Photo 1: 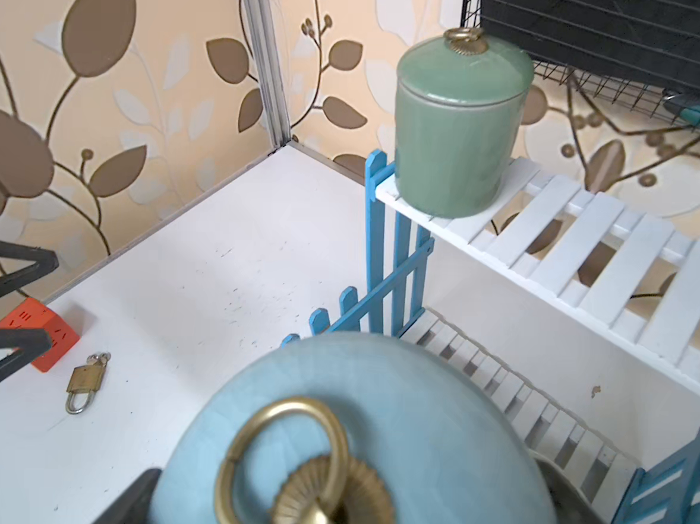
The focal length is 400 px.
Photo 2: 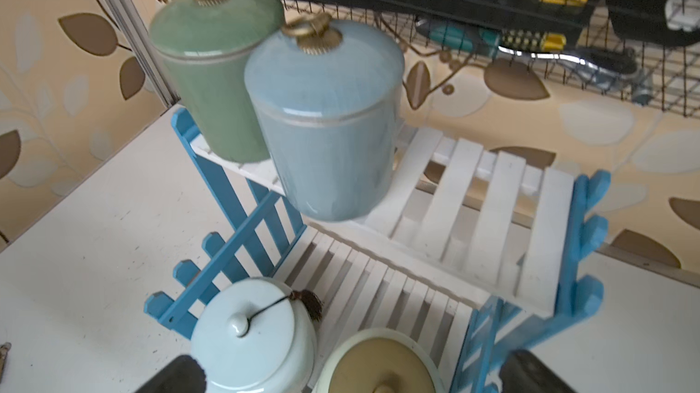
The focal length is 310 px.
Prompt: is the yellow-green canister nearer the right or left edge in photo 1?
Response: Right

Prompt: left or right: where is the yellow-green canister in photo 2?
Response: Left

